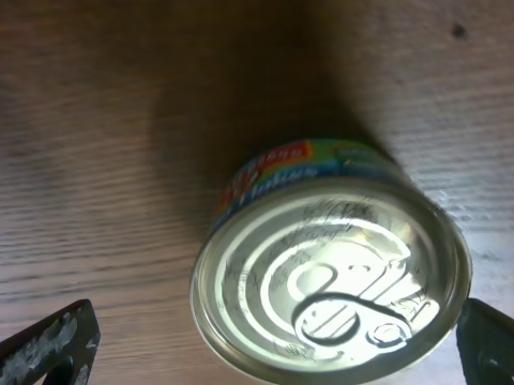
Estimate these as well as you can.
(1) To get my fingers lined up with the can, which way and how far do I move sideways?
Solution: right: 14 millimeters
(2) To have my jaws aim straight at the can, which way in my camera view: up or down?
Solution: up
